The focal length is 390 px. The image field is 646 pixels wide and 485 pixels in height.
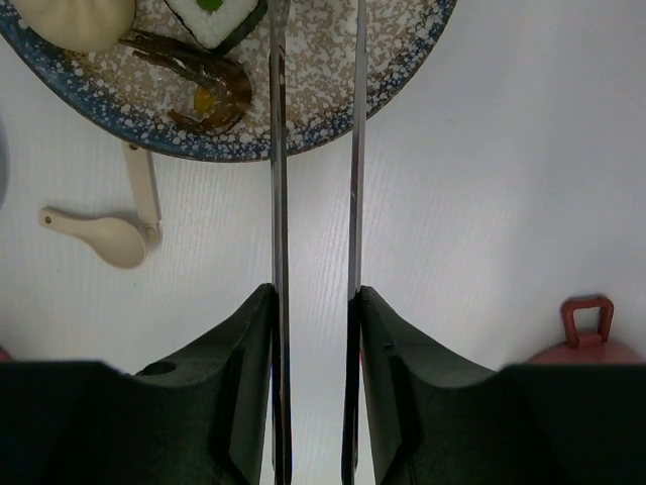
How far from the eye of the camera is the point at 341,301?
11.56 inches

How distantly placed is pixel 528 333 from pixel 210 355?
299 millimetres

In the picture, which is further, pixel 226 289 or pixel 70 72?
pixel 226 289

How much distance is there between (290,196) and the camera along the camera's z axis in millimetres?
266

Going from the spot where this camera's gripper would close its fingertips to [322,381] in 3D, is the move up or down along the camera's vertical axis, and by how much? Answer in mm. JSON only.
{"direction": "down", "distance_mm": 89}

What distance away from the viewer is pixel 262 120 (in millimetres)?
241

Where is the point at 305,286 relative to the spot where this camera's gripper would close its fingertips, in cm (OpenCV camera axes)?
(-1.2, 1.0, 13.9)

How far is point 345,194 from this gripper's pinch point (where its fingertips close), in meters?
0.132

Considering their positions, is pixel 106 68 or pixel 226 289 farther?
pixel 226 289

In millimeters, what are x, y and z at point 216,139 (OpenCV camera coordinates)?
(-66, -65, 239)

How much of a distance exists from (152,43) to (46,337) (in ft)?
0.737

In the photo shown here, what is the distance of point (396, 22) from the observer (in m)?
0.229

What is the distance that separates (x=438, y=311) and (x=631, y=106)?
19.0cm

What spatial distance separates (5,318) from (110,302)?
0.078 m

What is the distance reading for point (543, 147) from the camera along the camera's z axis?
265 millimetres

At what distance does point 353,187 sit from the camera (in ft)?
0.874

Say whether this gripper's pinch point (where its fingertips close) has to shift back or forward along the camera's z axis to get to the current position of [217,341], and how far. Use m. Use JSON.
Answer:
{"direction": "back", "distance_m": 0.058}

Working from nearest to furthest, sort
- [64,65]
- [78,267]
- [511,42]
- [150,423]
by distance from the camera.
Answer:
[150,423]
[64,65]
[511,42]
[78,267]

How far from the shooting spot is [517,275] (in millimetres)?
295

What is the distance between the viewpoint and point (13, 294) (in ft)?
0.912

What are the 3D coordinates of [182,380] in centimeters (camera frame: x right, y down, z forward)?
(-2.3, 2.2, 6.3)

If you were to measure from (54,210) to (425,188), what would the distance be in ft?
0.824

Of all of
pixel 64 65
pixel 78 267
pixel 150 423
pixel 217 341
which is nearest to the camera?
pixel 150 423

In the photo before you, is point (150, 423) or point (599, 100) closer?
point (150, 423)

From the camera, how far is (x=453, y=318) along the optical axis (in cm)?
30.3

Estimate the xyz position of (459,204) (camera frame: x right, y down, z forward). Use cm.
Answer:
(9.5, -2.9, 27.5)

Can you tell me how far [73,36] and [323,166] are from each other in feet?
0.504
